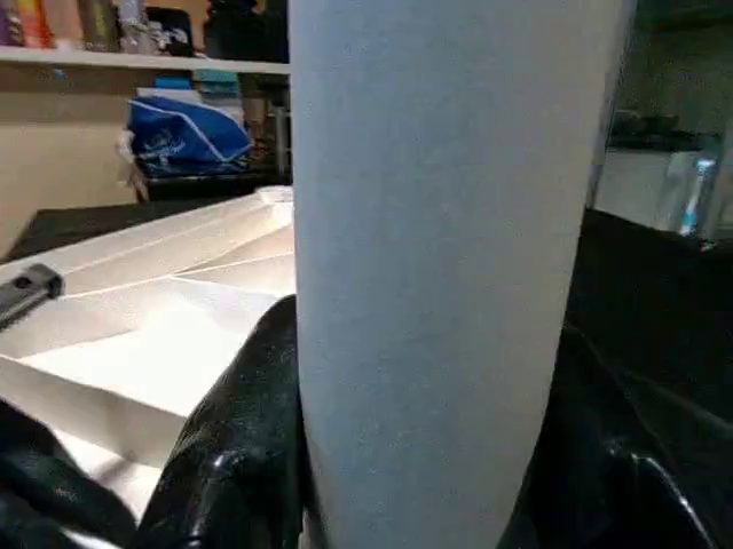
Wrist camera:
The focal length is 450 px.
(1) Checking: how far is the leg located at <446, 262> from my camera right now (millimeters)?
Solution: 55 millimeters.
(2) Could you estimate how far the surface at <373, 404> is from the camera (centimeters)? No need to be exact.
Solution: 6 centimeters.
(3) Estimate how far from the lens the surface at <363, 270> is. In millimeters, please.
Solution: 58 millimeters.
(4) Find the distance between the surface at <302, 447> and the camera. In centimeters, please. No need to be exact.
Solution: 7 centimeters.
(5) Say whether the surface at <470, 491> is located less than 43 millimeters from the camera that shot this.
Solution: No.
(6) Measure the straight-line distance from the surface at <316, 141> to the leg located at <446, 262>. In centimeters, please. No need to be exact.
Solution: 2 centimeters.
